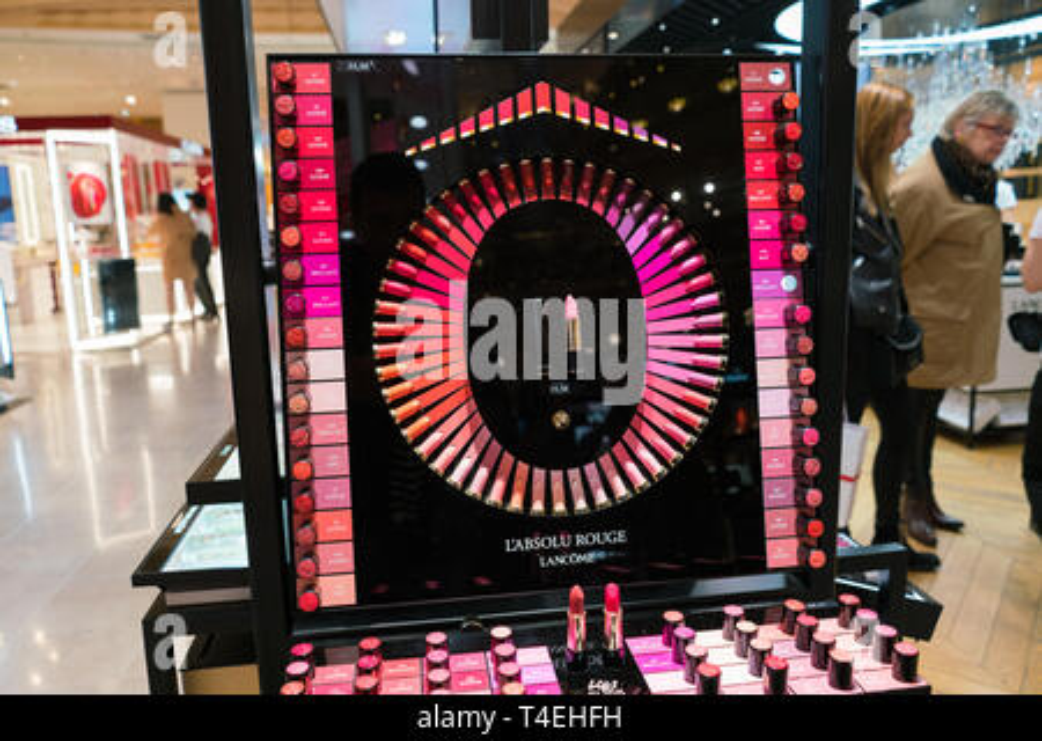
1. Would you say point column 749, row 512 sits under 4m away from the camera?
Yep
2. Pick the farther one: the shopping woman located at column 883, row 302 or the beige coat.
beige coat
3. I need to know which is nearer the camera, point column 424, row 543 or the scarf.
point column 424, row 543
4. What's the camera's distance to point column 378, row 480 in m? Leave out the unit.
1.86
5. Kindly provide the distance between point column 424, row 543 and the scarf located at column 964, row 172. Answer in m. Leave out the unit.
2.73
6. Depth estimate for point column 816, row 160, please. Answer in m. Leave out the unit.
1.94
